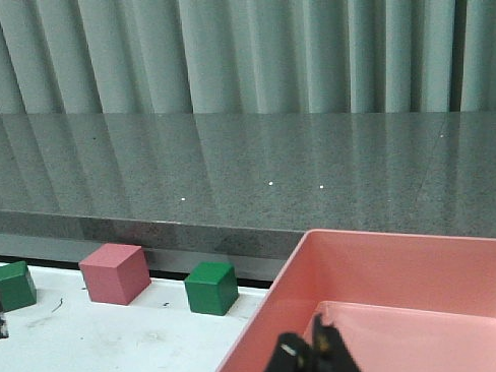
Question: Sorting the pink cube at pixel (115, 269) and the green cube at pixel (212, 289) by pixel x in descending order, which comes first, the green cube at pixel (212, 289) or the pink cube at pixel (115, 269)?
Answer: the green cube

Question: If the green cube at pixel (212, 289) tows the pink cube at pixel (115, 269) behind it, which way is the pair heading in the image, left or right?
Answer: right

